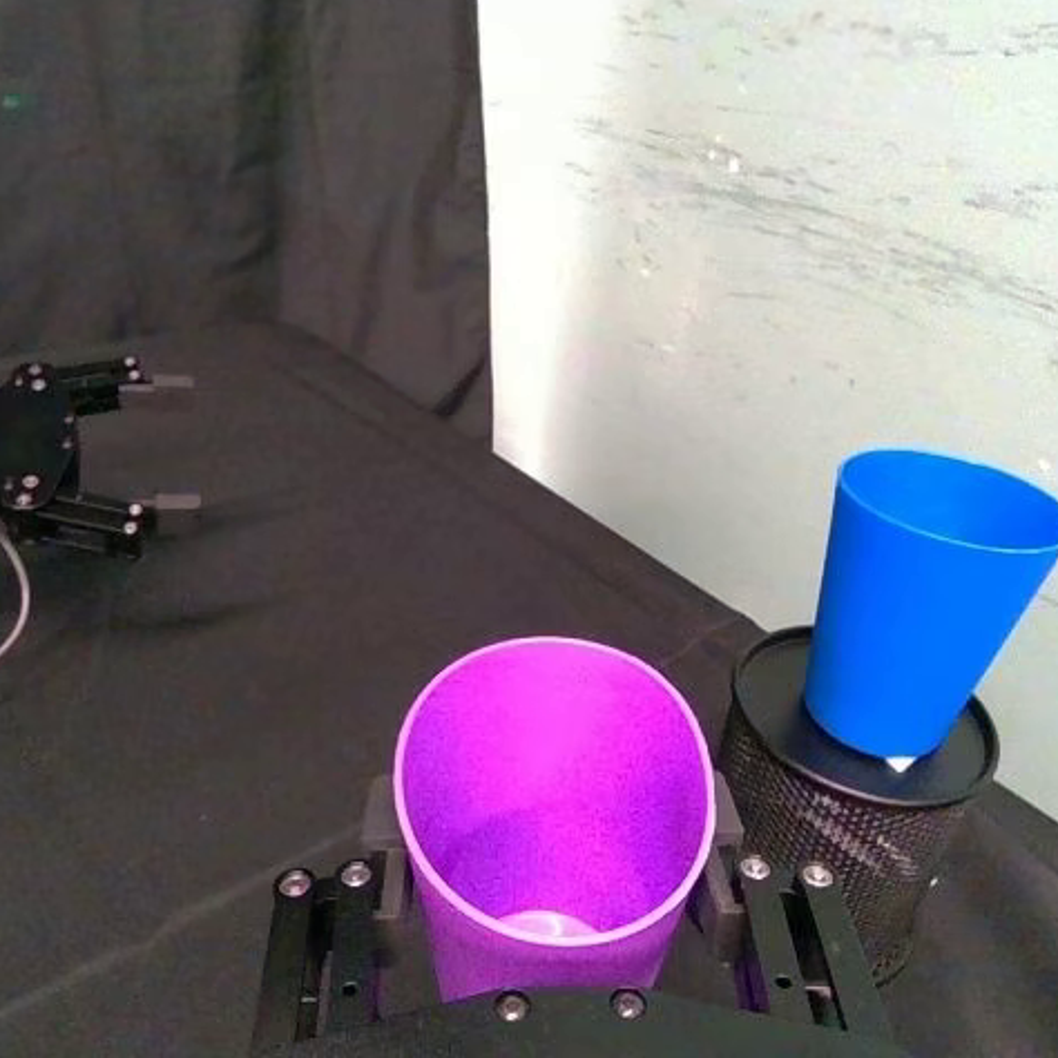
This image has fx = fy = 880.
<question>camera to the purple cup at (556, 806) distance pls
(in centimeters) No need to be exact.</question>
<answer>18 centimeters from the camera.</answer>
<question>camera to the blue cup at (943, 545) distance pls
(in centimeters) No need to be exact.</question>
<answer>23 centimeters from the camera.</answer>
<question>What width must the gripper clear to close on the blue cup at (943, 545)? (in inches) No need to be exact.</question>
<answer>Around 2 inches, I'd say.</answer>
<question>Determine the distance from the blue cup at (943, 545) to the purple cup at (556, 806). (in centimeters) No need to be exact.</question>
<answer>Around 13 centimeters, point to point.</answer>
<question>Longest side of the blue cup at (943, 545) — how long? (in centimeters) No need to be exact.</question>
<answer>around 10 centimeters</answer>
